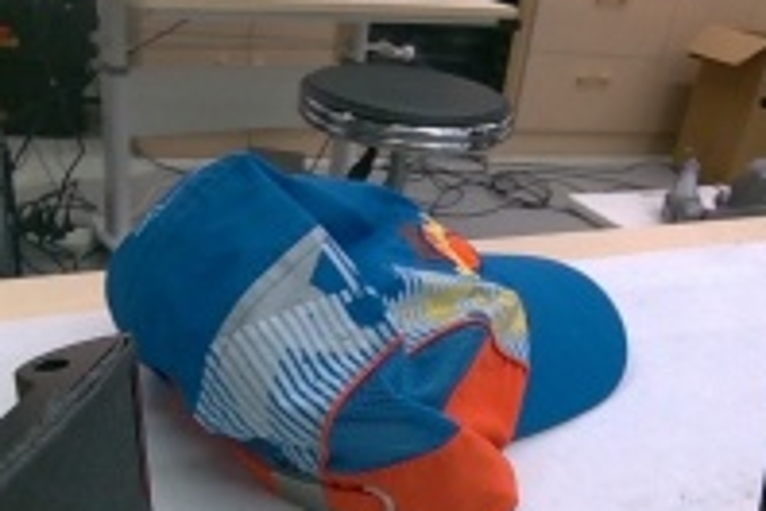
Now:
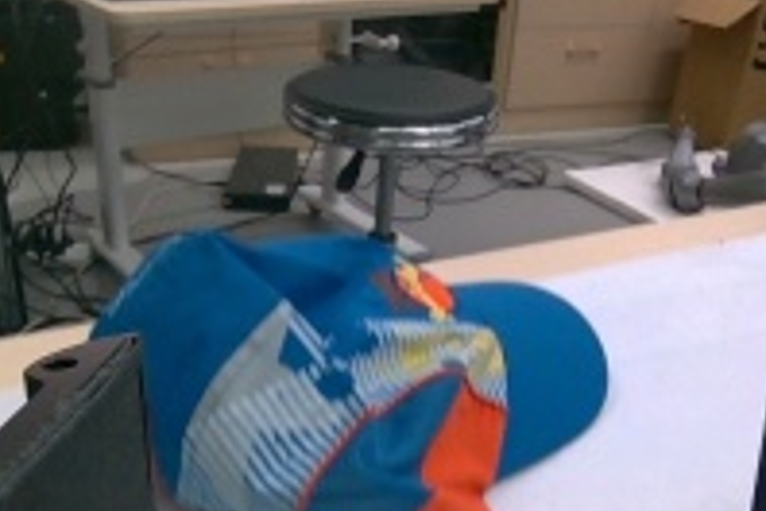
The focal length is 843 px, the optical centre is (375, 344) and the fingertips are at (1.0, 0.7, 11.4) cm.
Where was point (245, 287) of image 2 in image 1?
[280, 209]
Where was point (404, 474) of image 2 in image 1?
[431, 405]
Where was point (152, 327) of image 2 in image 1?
[182, 242]
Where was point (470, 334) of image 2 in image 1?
[495, 292]
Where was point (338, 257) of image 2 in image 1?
[368, 205]
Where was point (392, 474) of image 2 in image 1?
[420, 403]
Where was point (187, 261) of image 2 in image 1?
[222, 181]
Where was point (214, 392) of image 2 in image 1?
[243, 308]
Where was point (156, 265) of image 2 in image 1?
[187, 186]
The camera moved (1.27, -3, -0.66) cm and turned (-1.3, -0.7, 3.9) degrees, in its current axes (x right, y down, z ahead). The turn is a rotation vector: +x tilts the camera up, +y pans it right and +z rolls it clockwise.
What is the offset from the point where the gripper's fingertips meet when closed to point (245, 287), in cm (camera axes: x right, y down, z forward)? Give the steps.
Same point in image 1: (280, 209)
Lens distortion: small
With the camera's turn undone = (280, 209) rotated by (1.3, 0.7, -3.9) degrees = (280, 196)
Disparity in y = 196 - 287 = -91 px
Pixels from centre = 196 - 344 = -148 px
Depth = (focal length * move down - pixels from centre * move ahead) / disparity = (843 * (-3) - (-148) * (-0.66)) / (-91) = (-2529 - 97.68) / (-91) = -2626.68 / (-91) = 28.9 cm
Right of the camera = (x - centre x) * depth / focal length = (245 - 375) * 28.9 / 843 = -4.5 cm
Down from the camera = (y - centre y) * depth / focal length = (287 - 344) * 28.9 / 843 = -2.0 cm
From the fingertips = (right, down, depth) - fingertips = (-4.5, -2.0, 28.9) - (1.0, 0.7, 11.4) = (-5.5, -2.7, 17.5) cm
Would the fingertips close on that exact spot? no
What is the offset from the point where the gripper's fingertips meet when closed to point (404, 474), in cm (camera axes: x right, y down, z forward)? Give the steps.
Same point in image 1: (431, 405)
Lens distortion: small
With the camera's turn undone = (431, 405) rotated by (1.3, 0.7, -3.9) degrees = (445, 382)
Disparity in y = 382 - 474 = -92 px
Pixels from centre = 382 - 344 = 38 px
Depth = (focal length * move down - pixels from centre * move ahead) / disparity = (843 * (-3) - 38 * (-0.66)) / (-92) = (-2529 - (-25.08)) / (-92) = -2503.92 / (-92) = 27.2 cm
Right of the camera = (x - centre x) * depth / focal length = (404 - 375) * 27.2 / 843 = 0.9 cm
Down from the camera = (y - centre y) * depth / focal length = (474 - 344) * 27.2 / 843 = 4.2 cm
From the fingertips = (right, down, depth) - fingertips = (0.9, 4.2, 27.2) - (1.0, 0.7, 11.4) = (-0.1, 3.5, 15.8) cm
Would the fingertips close on that exact spot? no
